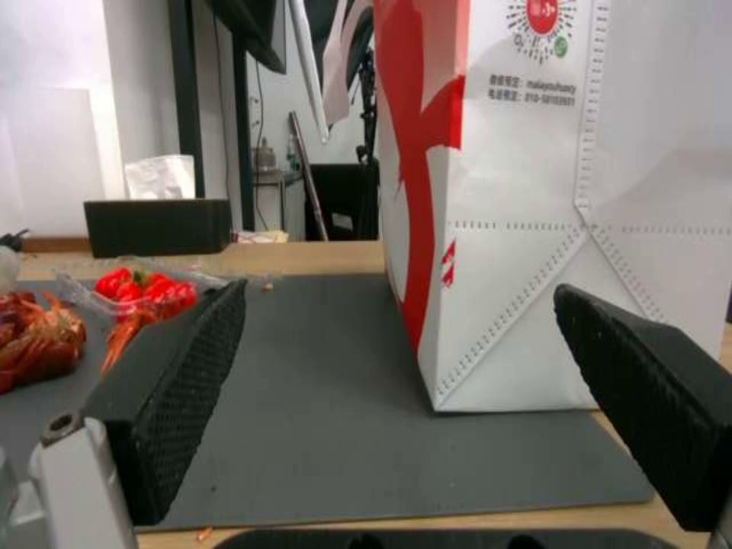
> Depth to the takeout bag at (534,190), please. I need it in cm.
~22.0 centimeters
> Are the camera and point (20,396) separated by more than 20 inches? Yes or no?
no
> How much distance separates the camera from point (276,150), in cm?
~256.6 centimeters
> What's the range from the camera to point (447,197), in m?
~0.219 meters
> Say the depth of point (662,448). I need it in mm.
~79 millimeters
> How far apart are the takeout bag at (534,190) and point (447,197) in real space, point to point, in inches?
~2.1 inches
